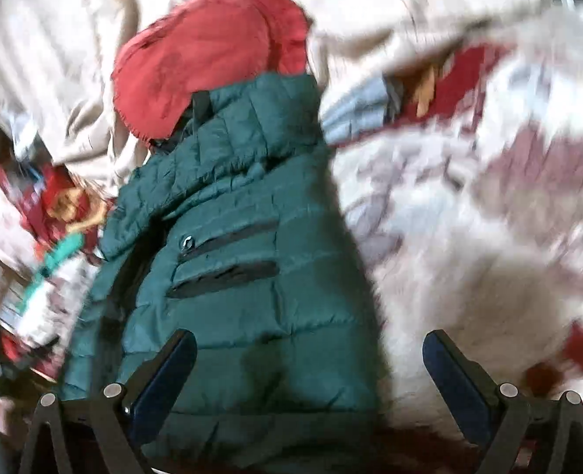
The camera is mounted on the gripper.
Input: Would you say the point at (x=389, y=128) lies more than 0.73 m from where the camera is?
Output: no
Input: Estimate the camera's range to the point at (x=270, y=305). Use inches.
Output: 6.1 in
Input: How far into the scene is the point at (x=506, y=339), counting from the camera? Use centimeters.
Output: 9.7 cm
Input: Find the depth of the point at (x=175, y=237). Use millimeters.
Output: 298 mm
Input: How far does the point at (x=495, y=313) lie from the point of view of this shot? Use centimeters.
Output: 10.9 cm
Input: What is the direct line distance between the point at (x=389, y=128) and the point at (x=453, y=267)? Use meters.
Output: 0.244 m
